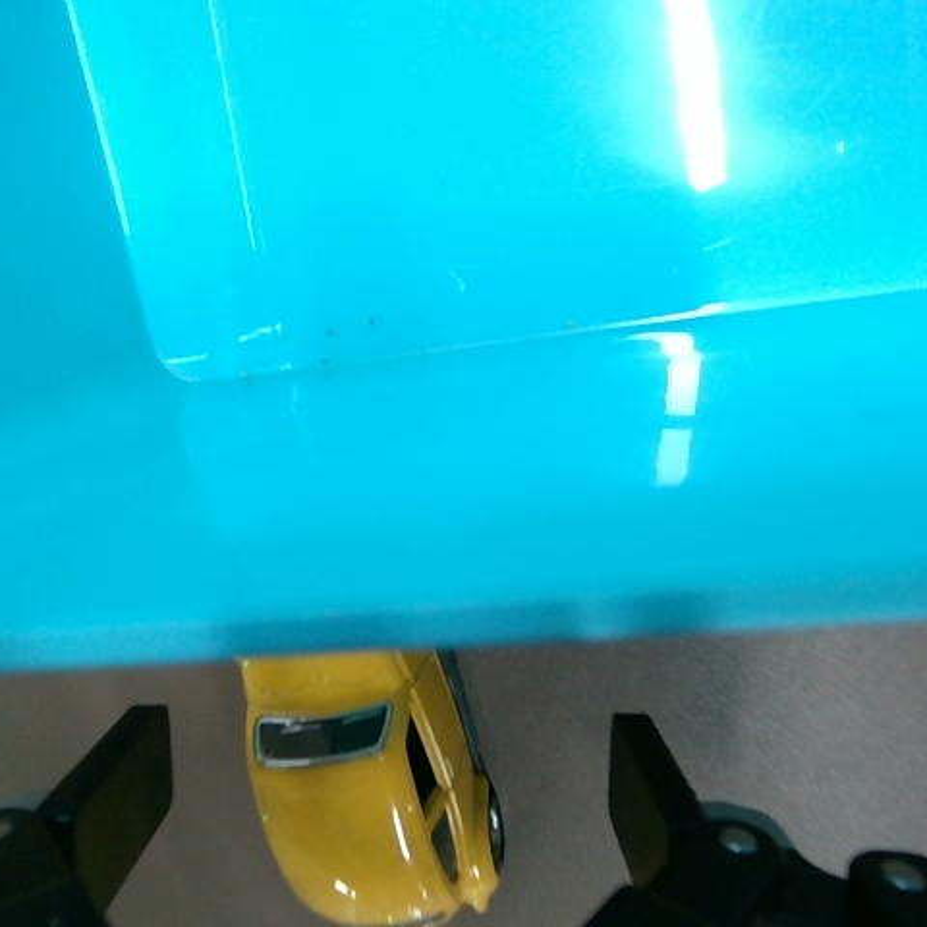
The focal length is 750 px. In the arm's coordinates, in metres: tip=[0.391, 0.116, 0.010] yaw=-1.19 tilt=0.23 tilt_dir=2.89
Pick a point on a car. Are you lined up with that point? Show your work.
Car: pixel (337, 850)
Where the gripper would land: (391, 754)
Gap right in the image ≈ -0.009 m
Gap up in the image ≈ -0.012 m
Image right, in the arm's axes = (cos(yaw), sin(yaw)) = (cos(-1.19), sin(-1.19)) = (0.372, -0.928)
Image up, in the arm's axes = (-sin(yaw), cos(yaw)) = (0.928, 0.372)
Move = gap right × image right + gap up × image up = -0.009 × (0.372, -0.928) + (-0.012) × (0.928, 0.372) = (-0.014, 0.004) m
Target = tip + move = (0.391, 0.116) + (-0.014, 0.004) = (0.377, 0.120) m
Length of the move = √((-0.014)² + 0.004²) = 0.015 m
Lined up (within 0.02 m)? 0.015 < 0.02, so yes
